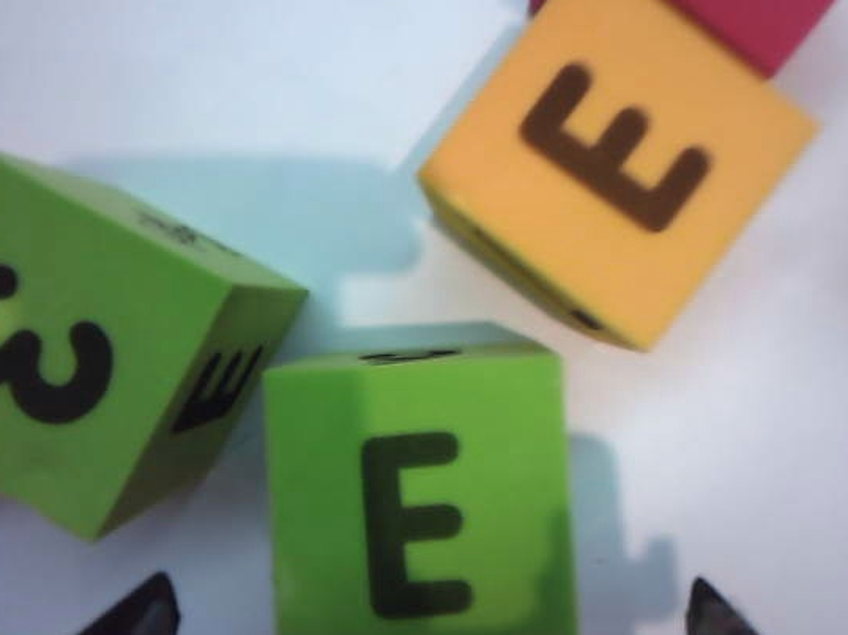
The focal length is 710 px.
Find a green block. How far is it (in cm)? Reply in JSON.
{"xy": [418, 464], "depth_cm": 12.2}
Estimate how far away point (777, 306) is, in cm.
17.4
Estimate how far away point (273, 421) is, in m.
0.12
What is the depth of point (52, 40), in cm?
17.0
